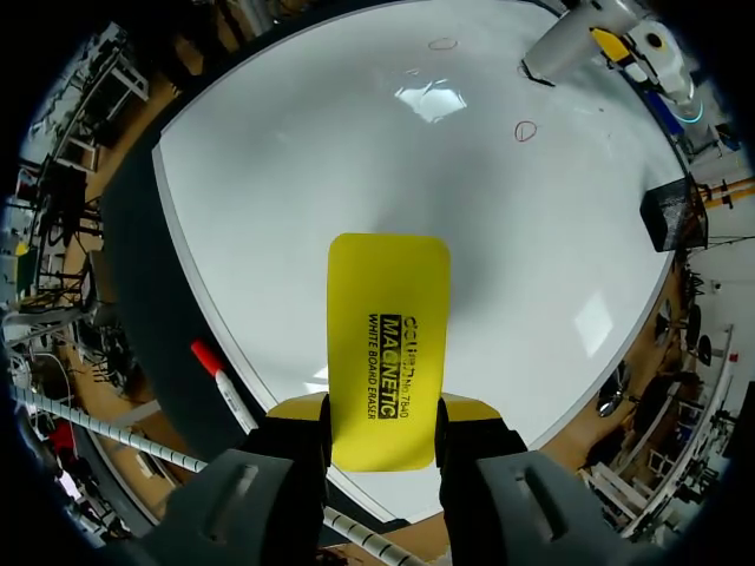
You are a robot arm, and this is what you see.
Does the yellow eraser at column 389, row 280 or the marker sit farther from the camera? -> The marker.
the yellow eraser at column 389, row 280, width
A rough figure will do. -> About 2 inches.
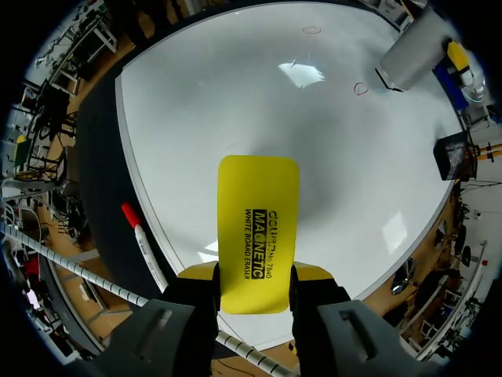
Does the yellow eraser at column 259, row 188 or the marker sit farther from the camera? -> The marker.
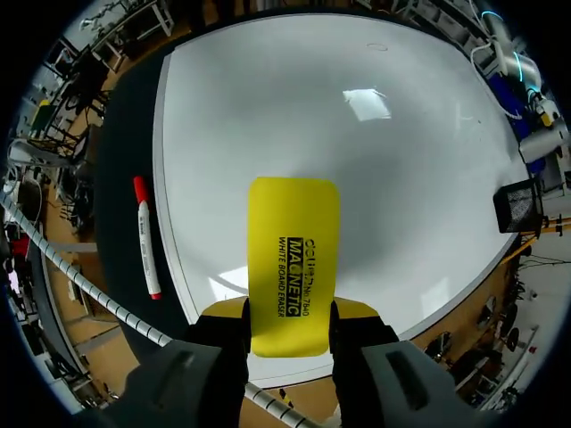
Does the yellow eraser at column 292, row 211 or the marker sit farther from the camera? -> The marker.
